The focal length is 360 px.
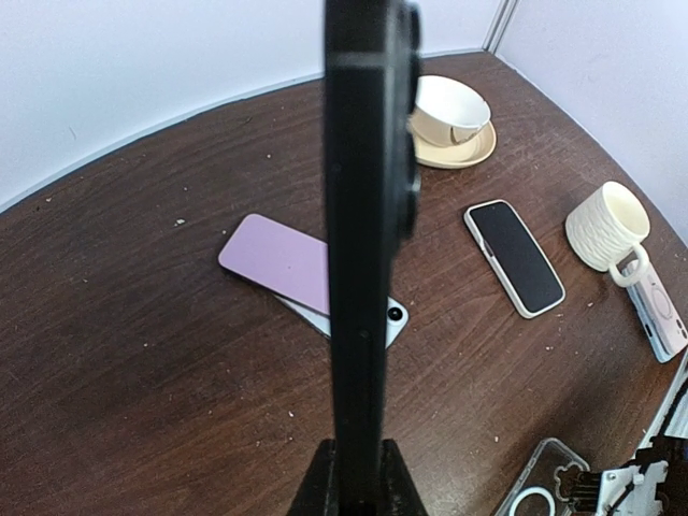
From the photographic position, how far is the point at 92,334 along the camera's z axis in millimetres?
293

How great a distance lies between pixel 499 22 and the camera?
2.197 ft

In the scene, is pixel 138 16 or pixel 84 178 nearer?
pixel 138 16

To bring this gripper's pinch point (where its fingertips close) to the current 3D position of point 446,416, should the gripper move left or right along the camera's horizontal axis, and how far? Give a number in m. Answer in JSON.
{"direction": "right", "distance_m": 0.085}

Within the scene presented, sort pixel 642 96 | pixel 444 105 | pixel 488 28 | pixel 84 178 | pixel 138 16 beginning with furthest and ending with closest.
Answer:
pixel 488 28, pixel 642 96, pixel 444 105, pixel 84 178, pixel 138 16

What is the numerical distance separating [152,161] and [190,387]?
29.2cm

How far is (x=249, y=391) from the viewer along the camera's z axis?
298 mm

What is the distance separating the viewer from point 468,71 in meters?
0.626

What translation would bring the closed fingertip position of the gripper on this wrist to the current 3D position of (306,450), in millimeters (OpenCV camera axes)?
(-41, 101, 188)

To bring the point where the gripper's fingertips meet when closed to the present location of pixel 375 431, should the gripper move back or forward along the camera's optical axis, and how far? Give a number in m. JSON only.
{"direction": "back", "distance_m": 0.037}

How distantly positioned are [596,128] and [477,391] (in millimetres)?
669

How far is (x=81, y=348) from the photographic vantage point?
0.931 feet

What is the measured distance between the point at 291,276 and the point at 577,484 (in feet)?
1.026

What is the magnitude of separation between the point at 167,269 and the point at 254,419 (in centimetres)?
17.6

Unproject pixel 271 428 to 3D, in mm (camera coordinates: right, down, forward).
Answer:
(-70, 136, 285)

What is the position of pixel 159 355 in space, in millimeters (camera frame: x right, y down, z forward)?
(-180, 79, 298)

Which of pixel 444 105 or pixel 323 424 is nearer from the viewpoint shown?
pixel 323 424

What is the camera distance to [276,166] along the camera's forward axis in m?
0.425

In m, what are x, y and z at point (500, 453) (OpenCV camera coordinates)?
(0.141, 0.176, 0.298)

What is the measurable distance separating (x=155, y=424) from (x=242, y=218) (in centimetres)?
22.9

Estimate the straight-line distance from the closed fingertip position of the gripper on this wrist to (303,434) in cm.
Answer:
21.7

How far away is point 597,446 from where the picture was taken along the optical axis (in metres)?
0.308

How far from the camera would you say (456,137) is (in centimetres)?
43.2

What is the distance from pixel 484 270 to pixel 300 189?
0.758 ft

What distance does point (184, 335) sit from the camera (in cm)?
31.1

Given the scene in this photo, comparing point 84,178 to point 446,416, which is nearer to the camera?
point 446,416

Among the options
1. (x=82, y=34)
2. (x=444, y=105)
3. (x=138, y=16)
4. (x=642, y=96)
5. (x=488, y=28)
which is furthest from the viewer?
(x=488, y=28)
